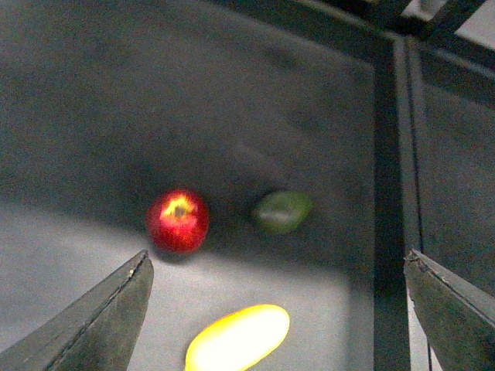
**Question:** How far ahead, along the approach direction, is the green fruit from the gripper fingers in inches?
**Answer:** I'd say 9.8 in.

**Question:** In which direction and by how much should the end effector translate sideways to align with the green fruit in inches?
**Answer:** 1.4 in to the right, approximately.

